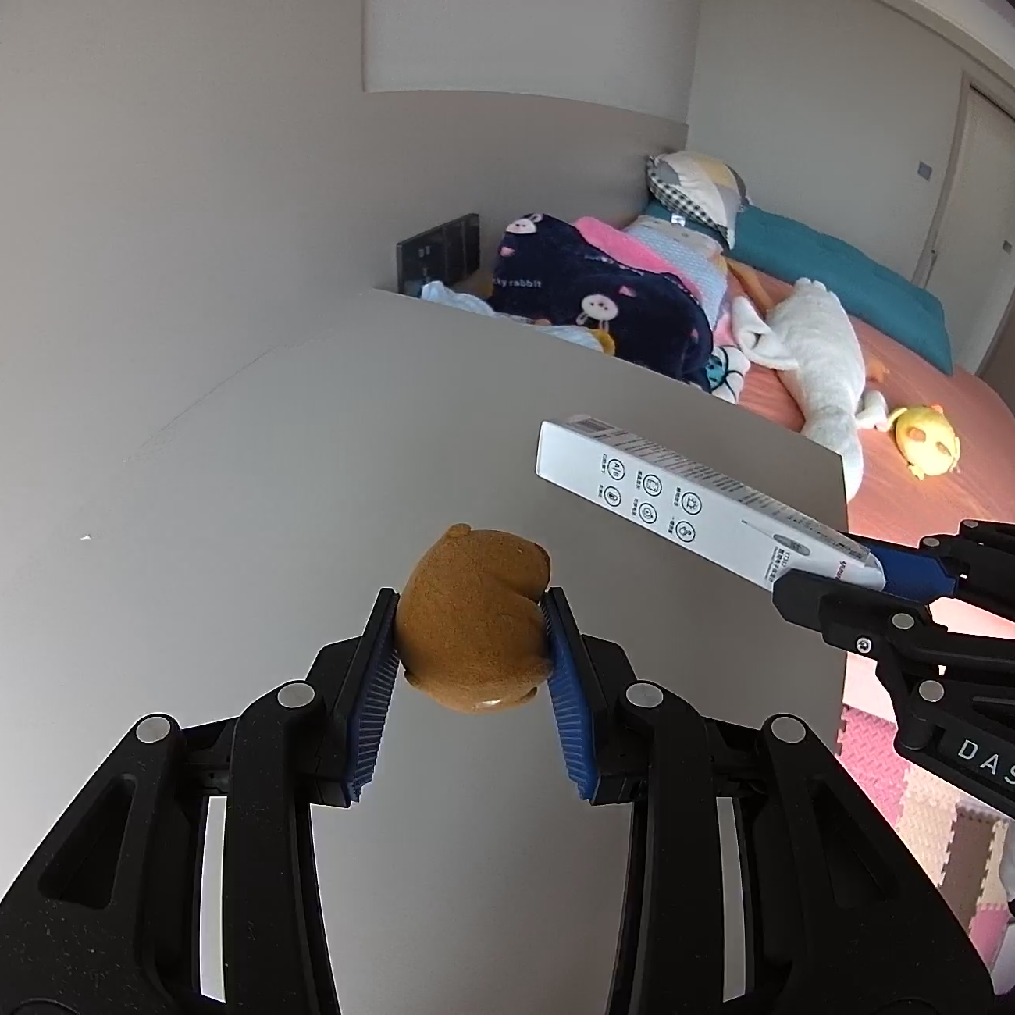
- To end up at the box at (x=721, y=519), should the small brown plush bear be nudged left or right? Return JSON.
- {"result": "right"}
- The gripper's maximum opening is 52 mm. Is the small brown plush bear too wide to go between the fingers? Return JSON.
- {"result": false}
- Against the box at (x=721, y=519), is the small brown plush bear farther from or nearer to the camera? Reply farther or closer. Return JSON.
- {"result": "closer"}
